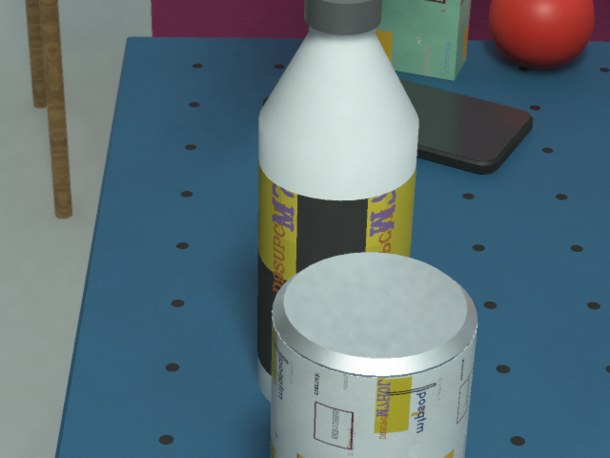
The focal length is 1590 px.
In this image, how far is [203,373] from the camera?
711 millimetres

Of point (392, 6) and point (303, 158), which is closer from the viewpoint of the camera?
point (303, 158)

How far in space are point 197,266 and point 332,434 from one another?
239mm

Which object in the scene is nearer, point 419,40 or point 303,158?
point 303,158

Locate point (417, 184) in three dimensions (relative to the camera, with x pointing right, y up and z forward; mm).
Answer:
(61, 24, 854)

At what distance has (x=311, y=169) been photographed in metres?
0.62

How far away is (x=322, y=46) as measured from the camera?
0.61 metres

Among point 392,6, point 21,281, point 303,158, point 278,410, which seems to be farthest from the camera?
point 21,281

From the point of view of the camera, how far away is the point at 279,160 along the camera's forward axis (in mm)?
625

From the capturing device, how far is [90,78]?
295.9 centimetres

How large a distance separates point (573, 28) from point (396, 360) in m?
0.45

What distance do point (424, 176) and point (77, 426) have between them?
0.27 meters

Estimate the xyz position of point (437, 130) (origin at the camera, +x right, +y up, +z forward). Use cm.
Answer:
(7.4, 5.5, 88.8)

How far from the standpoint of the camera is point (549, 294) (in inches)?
30.29

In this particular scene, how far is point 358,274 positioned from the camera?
585 millimetres

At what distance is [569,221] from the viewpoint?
0.82m

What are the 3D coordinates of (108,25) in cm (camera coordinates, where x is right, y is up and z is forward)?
(-39.1, 40.4, 315.3)

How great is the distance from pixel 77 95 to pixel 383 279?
7.791 ft

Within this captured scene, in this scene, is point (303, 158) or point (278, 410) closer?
point (278, 410)

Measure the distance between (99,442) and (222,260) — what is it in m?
0.15

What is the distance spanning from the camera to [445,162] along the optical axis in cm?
86.8

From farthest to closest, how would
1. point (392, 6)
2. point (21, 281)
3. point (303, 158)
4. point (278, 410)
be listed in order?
point (21, 281)
point (392, 6)
point (303, 158)
point (278, 410)

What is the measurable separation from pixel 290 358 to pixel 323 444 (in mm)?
34
